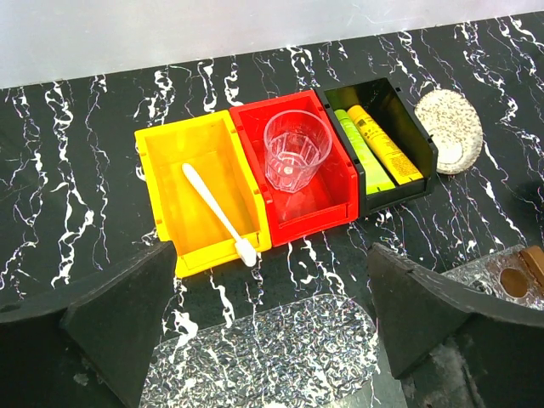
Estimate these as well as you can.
Depth-wise, which is further back, the white toothbrush or the yellow bin? -> The yellow bin, by depth.
So how far is the yellow toothpaste at x=384, y=148 from the white toothbrush at x=246, y=251? -> approx 247 millimetres
The yellow toothpaste at x=384, y=148: how wide? -> 32 millimetres or so.
What's the range from the camera to the yellow toothpaste at x=384, y=148? -> Looks like 468 millimetres.
